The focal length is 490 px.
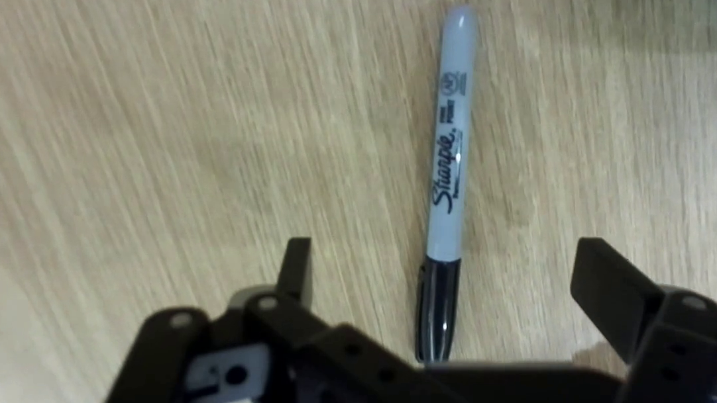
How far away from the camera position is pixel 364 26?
0.165 m

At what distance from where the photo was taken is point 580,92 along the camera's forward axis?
0.562ft

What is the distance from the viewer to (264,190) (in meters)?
0.181

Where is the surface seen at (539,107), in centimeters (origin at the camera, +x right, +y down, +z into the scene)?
(6.4, -3.3, 17.3)

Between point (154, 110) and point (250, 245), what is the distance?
6.0 centimetres

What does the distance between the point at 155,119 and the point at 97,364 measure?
0.353 ft

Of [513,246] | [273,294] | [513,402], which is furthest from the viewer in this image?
[513,246]

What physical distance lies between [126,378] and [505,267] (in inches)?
5.56

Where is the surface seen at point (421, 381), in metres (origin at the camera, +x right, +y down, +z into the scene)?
(0.011, 0.030, 0.082)

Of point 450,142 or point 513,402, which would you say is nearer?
point 513,402

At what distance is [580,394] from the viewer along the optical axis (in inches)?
3.52

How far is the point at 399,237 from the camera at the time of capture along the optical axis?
0.186 m

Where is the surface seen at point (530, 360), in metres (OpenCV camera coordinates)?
(0.070, 0.065, 0.200)

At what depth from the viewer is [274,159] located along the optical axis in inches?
6.99

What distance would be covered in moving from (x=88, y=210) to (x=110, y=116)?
0.038m

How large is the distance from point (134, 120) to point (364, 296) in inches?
4.27

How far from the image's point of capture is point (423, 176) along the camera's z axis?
0.179 meters

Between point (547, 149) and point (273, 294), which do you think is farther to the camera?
point (547, 149)

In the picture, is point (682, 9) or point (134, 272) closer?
point (682, 9)

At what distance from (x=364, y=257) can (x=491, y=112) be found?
0.071 metres

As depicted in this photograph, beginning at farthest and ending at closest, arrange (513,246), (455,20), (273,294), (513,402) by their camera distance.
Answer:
(513,246) > (455,20) > (273,294) > (513,402)

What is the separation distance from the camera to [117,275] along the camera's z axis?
7.49 inches

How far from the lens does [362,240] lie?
0.610ft
